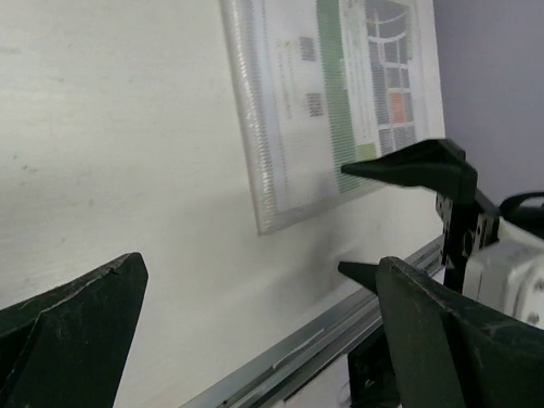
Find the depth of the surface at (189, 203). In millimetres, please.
268

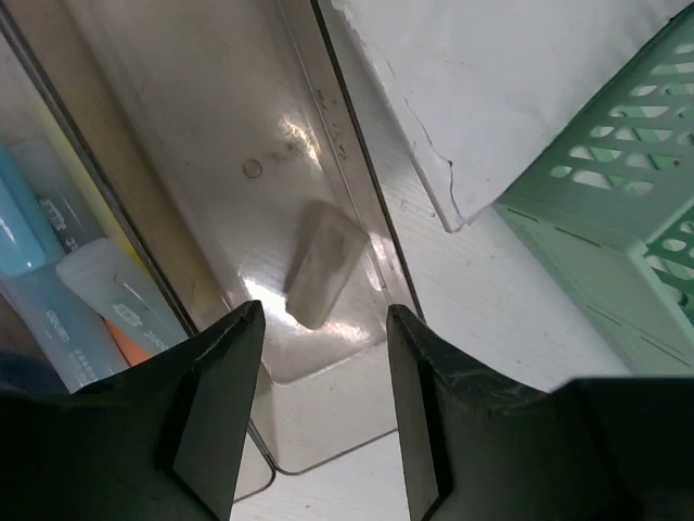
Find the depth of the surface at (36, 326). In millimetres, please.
163

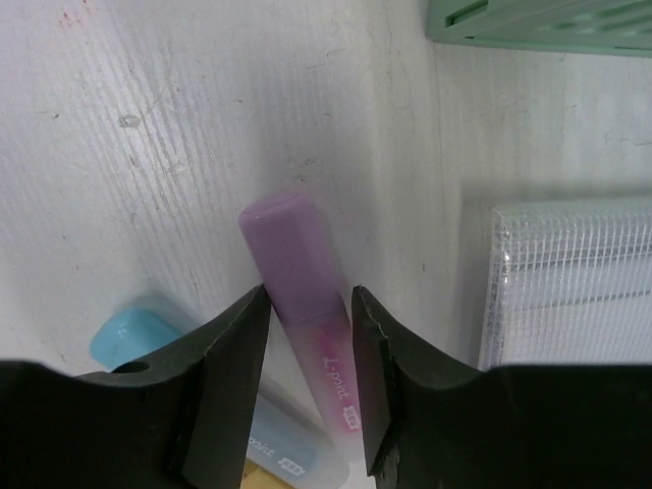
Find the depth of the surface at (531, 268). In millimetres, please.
134

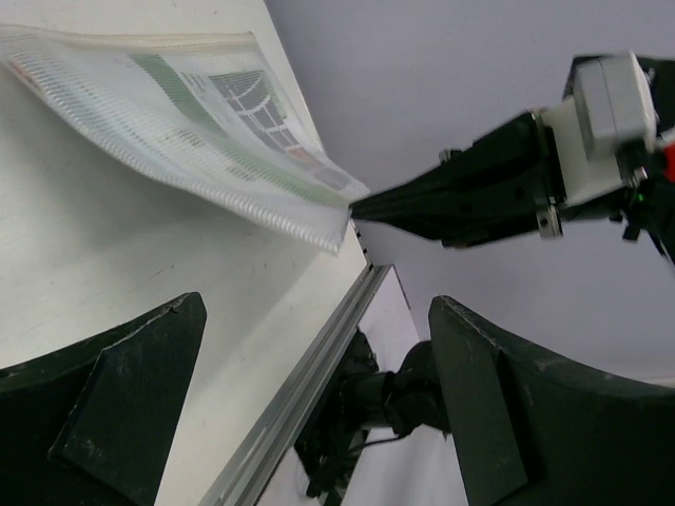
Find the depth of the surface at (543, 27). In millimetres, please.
503

